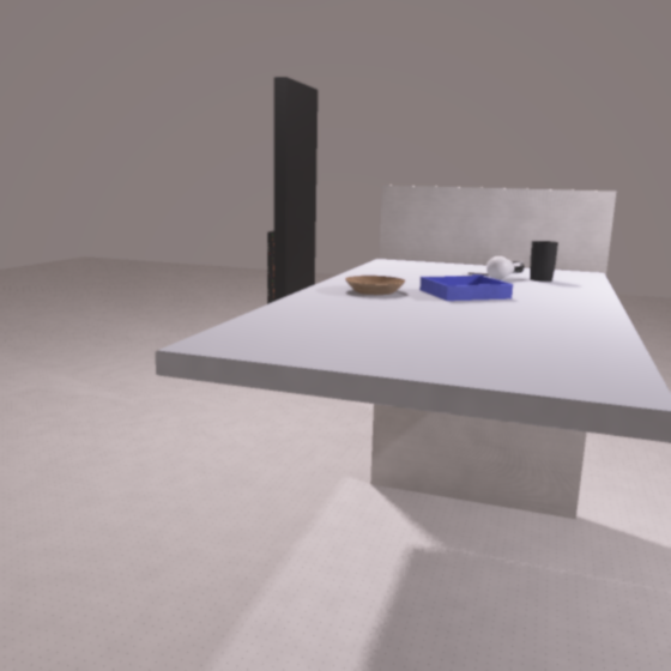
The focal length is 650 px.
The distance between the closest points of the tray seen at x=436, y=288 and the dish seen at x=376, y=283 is 33 millimeters.
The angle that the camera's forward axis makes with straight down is 76 deg.
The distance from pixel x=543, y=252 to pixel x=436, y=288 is 321 millimeters.
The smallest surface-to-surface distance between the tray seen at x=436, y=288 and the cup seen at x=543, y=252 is 173 millimeters.
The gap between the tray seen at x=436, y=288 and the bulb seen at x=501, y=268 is 114 millimeters.
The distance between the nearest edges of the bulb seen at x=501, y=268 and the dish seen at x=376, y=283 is 246 millimeters.
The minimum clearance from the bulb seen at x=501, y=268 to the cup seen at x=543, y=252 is 11 millimeters.
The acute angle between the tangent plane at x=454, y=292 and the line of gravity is 1 deg.
